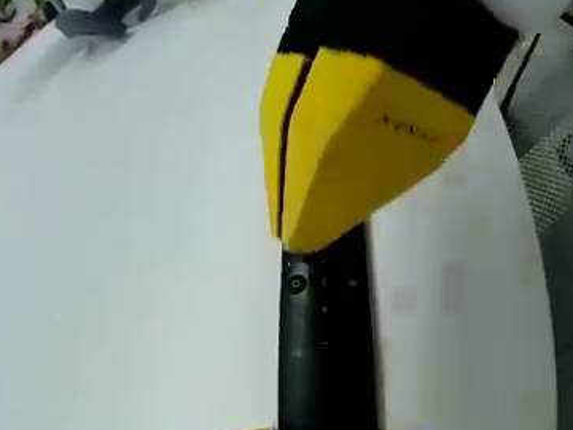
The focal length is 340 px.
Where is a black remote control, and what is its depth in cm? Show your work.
Location: (323, 365)
Edge pixels: (278, 368), (375, 360)
Apparent span = sqrt((375 - 278)**2 + (368 - 360)**2) = 97 px
True span ~ 3.6 cm
Distance = focal length * true span / apparent span = 340 * 3.6 / 97 = 12.6 cm
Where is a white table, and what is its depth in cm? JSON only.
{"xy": [75, 285], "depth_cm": 15.7}
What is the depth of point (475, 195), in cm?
17.7
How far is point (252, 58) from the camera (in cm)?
25.5
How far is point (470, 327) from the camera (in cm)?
14.3
